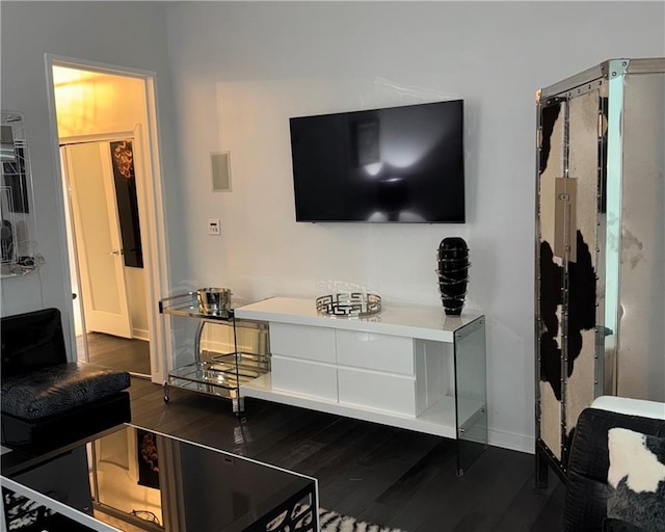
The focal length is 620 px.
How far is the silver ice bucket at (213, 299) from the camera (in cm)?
414.8
